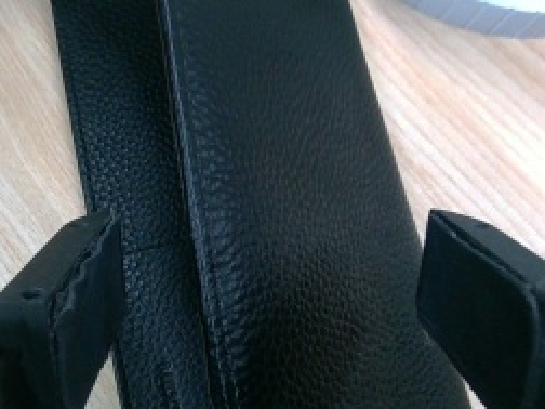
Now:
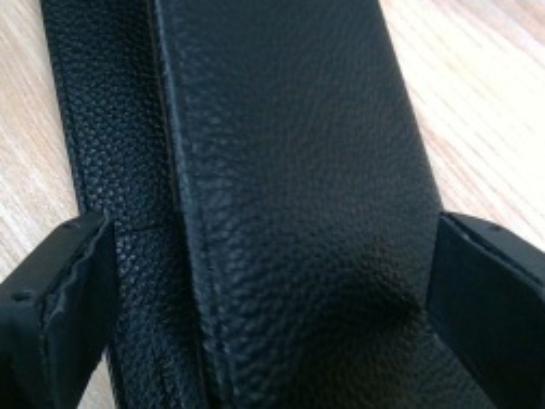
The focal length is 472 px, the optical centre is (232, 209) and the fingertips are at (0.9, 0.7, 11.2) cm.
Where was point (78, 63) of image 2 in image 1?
[91, 99]
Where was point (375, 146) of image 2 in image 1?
[356, 176]
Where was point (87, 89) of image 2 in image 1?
[98, 122]
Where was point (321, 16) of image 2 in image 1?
[309, 61]
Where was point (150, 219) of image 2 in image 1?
[153, 239]
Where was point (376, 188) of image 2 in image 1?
[356, 214]
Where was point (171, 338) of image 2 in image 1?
[171, 347]
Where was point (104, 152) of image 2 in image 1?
[113, 178]
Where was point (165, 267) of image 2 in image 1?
[166, 283]
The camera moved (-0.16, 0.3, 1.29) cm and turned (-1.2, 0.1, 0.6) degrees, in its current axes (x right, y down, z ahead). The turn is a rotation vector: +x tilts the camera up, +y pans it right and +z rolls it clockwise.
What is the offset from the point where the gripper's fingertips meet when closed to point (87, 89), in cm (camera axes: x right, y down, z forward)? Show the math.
Same point in image 1: (98, 122)
Lens distortion: small
With the camera's turn undone = (98, 122) rotated by (1.2, -0.1, -0.6) degrees = (96, 113)
Disparity in y = 113 - 89 = 24 px
Pixels from centre = 113 - 209 = -96 px
Depth = (focal length * move down - pixels from centre * move ahead) / disparity = (472 * 0.3 - (-96) * 1.29) / 24 = (141.6 - (-123.84)) / 24 = 265.44 / 24 = 11.1 cm
Right of the camera = (x - centre x) * depth / focal length = (87 - 232) * 11.1 / 472 = -3.4 cm
Down from the camera = (y - centre y) * depth / focal length = (89 - 209) * 11.1 / 472 = -2.8 cm
Offset = (right, down, depth) - fingertips = (-3.4, -2.8, 11.1) - (0.9, 0.7, 11.2) = (-4.3, -3.5, -0.1) cm
If I closed now, would that point be between the fingertips? no
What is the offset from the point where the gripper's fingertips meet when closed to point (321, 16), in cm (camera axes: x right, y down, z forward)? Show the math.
Same point in image 1: (309, 61)
Lens distortion: small
With the camera's turn undone = (309, 61) rotated by (1.2, -0.1, -0.6) degrees = (307, 49)
Disparity in y = 49 - 16 = 33 px
Pixels from centre = 49 - 209 = -160 px
Depth = (focal length * move down - pixels from centre * move ahead) / disparity = (472 * 0.3 - (-160) * 1.29) / 33 = (141.6 - (-206.4)) / 33 = 348 / 33 = 10.5 cm
Right of the camera = (x - centre x) * depth / focal length = (321 - 232) * 10.5 / 472 = 2.0 cm
Down from the camera = (y - centre y) * depth / focal length = (16 - 209) * 10.5 / 472 = -4.3 cm
Offset = (right, down, depth) - fingertips = (2.0, -4.3, 10.5) - (0.9, 0.7, 11.2) = (1.1, -5.0, -0.7) cm
If I closed now, would that point be between the fingertips? no
